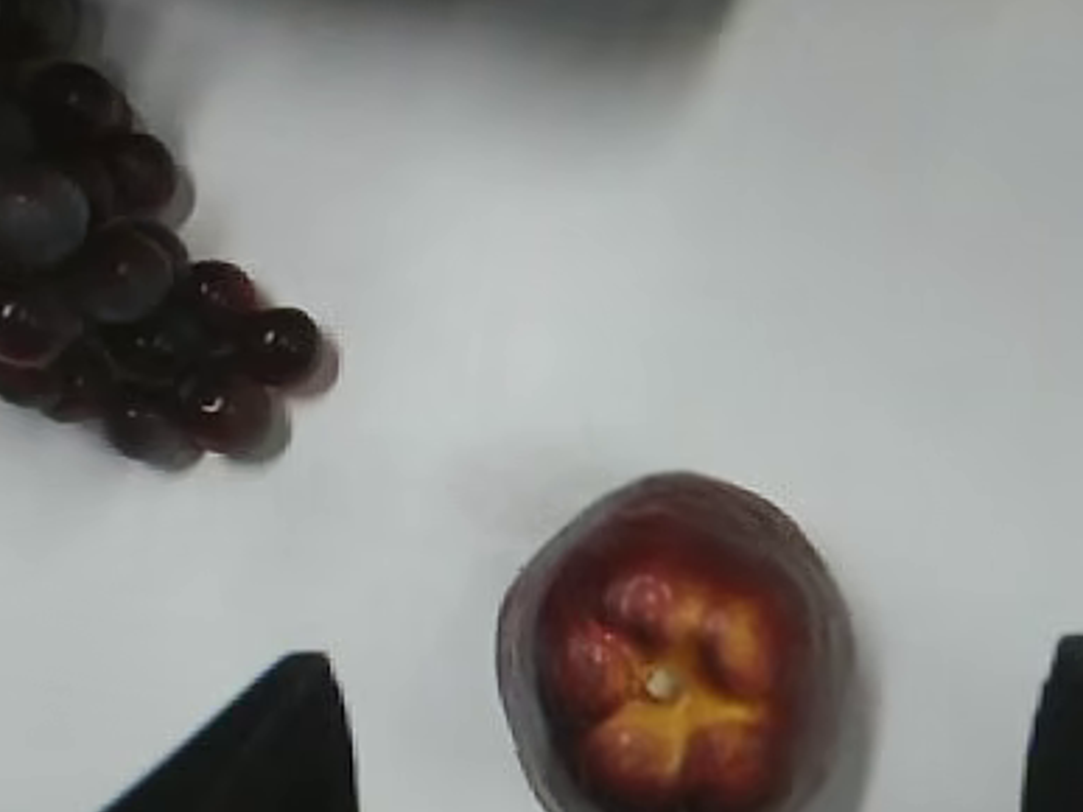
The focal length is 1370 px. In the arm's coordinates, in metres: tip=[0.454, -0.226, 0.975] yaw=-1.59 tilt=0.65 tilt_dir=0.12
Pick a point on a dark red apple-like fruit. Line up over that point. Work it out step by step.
Dark red apple-like fruit: pixel (675, 656)
Where the gripper would land: (749, 771)
Offset right in the image ≈ -0.011 m
Offset up in the image ≈ 0.018 m
Image right, in the arm's axes = (cos(yaw), sin(yaw)) = (cos(-1.59), sin(-1.59)) = (-0.019, -1.000)
Image up, in the arm's axes = (-sin(yaw), cos(yaw)) = (1.000, -0.019)
Move = offset right × image right + offset up × image up = -0.011 × (-0.019, -1.000) + 0.018 × (1.000, -0.019) = (0.018, 0.011) m
New position = tip + move = (0.454, -0.226) + (0.018, 0.011) = (0.472, -0.215) m
Length of the move = √(0.018² + 0.011²) = 0.021 m
Lined up to begin with (within 0.02 m)? 0.021 ≥ 0.02, so no
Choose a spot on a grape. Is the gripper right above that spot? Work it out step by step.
Grape: pixel (18, 203)
Where the gripper would land: (749, 771)
Offset right in the image ≈ -0.128 m
Offset up in the image ≈ 0.101 m
Image right, in the arm's axes = (cos(yaw), sin(yaw)) = (cos(-1.59), sin(-1.59)) = (-0.019, -1.000)
Image up, in the arm's axes = (-sin(yaw), cos(yaw)) = (1.000, -0.019)
Move = offset right × image right + offset up × image up = -0.128 × (-0.019, -1.000) + 0.101 × (1.000, -0.019) = (0.103, 0.126) m
New position = tip + move = (0.454, -0.226) + (0.103, 0.126) = (0.557, -0.100) m
Length of the move = √(0.103² + 0.126²) = 0.163 m
Lined up (within 0.02 m)? 0.163 ≥ 0.02, so no
